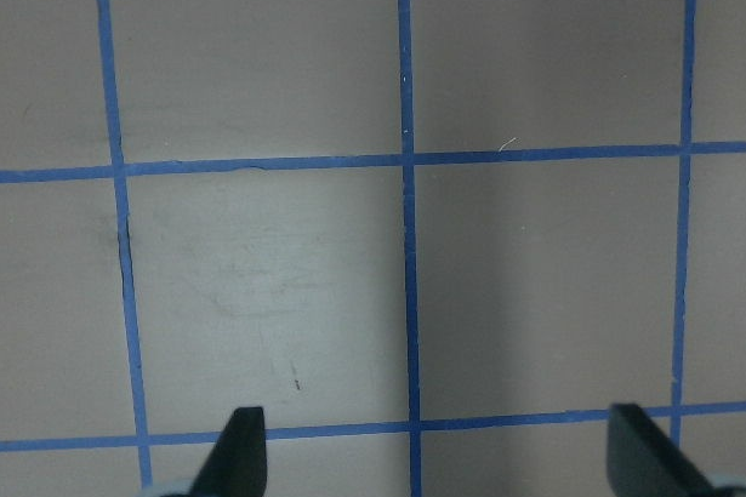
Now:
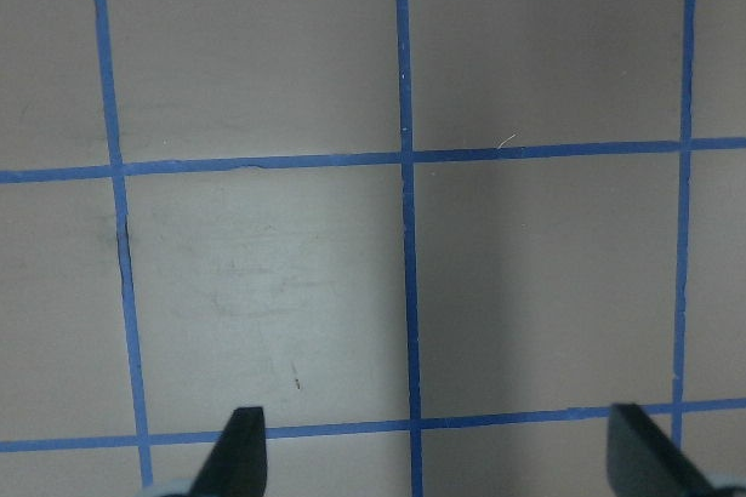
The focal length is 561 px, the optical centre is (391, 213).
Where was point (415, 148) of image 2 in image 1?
[416, 150]
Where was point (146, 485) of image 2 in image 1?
[145, 485]
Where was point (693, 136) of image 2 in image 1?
[693, 140]
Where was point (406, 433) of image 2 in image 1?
[406, 434]
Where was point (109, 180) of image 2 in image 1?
[111, 180]
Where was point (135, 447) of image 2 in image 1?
[134, 448]
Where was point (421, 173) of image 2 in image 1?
[422, 176]
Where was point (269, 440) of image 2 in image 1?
[269, 441]
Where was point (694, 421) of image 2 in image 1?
[693, 423]
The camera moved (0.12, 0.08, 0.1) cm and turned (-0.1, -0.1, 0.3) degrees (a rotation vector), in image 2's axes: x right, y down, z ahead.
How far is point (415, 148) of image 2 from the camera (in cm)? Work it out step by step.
In image 1: (416, 150)
Lens distortion: small
Without the rotation = (416, 150) rotated by (0.1, 0.1, -0.3) degrees = (417, 149)
Parallax in x = 417 - 415 = 2 px, too small to triangulate
Depth: about 47.6 cm
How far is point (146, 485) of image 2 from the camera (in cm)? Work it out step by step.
In image 1: (145, 485)
Lens distortion: small
Without the rotation = (145, 485) rotated by (0.1, 0.1, -0.3) degrees = (148, 485)
Parallax in x = 148 - 146 = 2 px, too small to triangulate
Depth: about 50.1 cm
